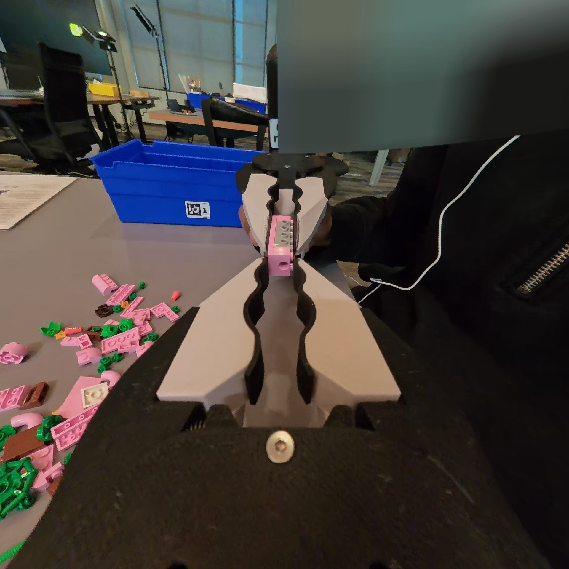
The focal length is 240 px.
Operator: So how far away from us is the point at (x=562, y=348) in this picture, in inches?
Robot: Its depth is about 5.8 inches.
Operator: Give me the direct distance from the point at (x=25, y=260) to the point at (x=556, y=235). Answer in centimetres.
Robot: Close to 53.2 centimetres.
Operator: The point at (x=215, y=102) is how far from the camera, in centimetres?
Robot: Around 136.6 centimetres.
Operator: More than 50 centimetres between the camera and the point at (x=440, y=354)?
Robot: no
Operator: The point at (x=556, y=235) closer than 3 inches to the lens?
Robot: no
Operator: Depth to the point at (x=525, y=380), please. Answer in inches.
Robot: Approximately 6.3 inches.
